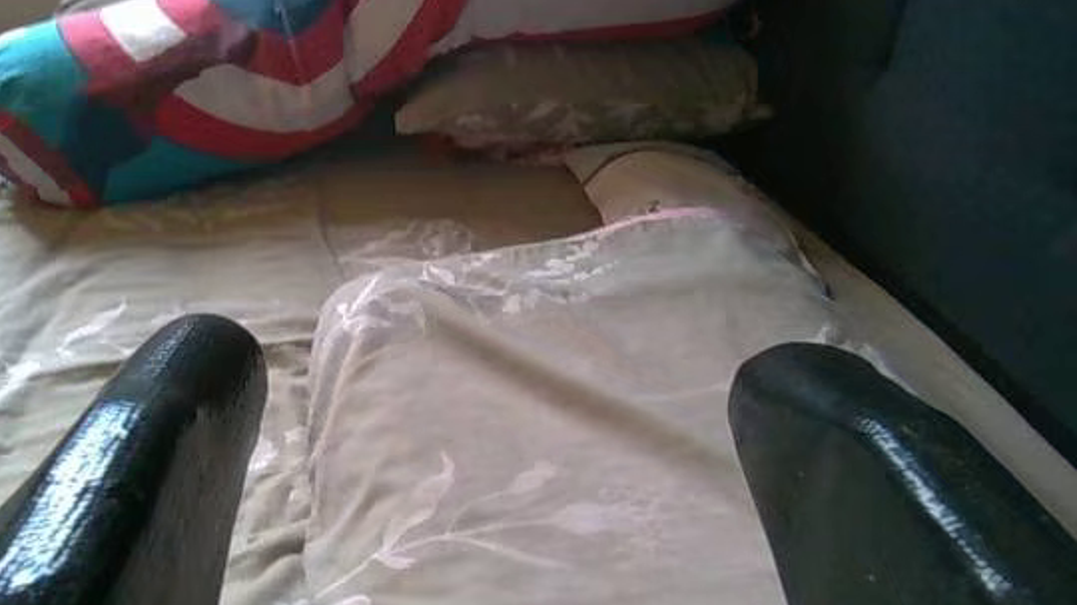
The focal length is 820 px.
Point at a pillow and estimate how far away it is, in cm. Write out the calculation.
Position in the image: (499, 96)
Edges: (404, 101), (757, 88)
Span in pixels = sqrt((757 - 404)**2 + (101 - 88)**2) = 353 px
Real span ~ 39.0 cm
Distance = focal length * real span / span in pixels = 820 * 39.0 / 353 = 90.6 cm
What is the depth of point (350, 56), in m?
0.828
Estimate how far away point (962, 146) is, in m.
0.646
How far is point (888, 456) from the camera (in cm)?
7.1
